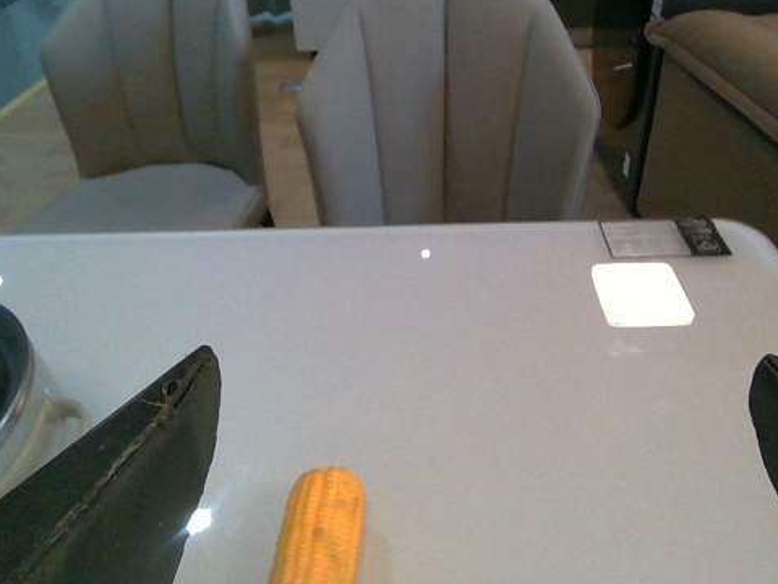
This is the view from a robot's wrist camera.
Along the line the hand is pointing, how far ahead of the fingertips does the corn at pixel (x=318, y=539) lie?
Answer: About 16cm
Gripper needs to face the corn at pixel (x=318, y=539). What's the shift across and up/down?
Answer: Left by 8cm, then down by 28cm
